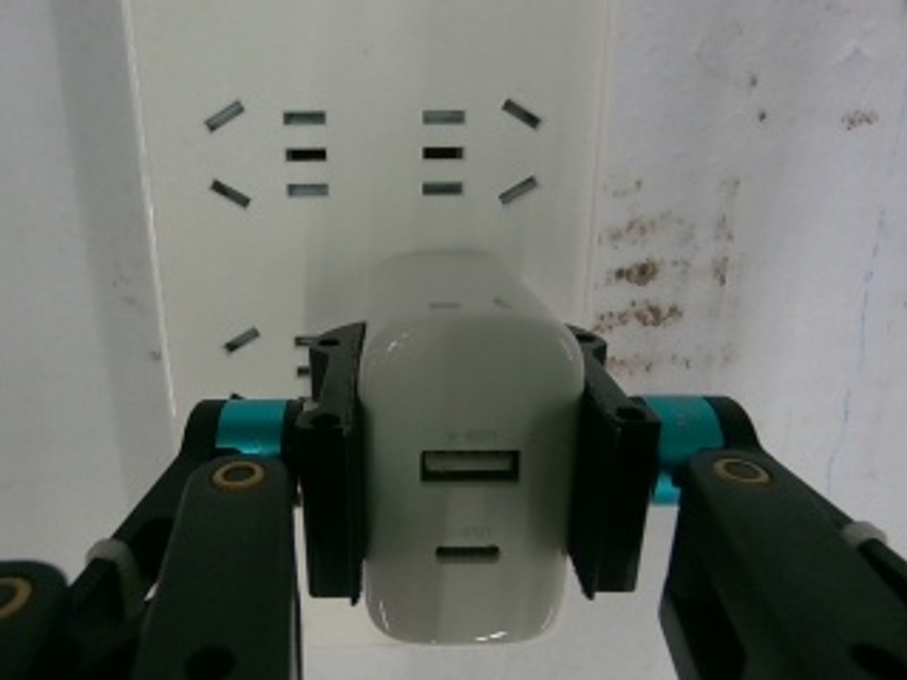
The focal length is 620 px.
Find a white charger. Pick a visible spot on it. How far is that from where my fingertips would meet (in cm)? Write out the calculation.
Where the fingertips would meet: at (436, 375), depth ≈ 11.2 cm
White charger: at (469, 364), depth ≈ 8.0 cm
Forward = object depth − fingertip depth = 8.0 − 11.2 = -3.2 cm
Right of the fingertips ≈ 0.2 cm
Down from the fingertips ≈ -0.3 cm
Distance = √(forward² + right² + down²) = √((-3.2)² + 0.2² + (-0.3)²) = 3.2 cm
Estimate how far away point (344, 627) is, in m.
0.12
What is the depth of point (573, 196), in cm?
11.4
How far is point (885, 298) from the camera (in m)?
0.15
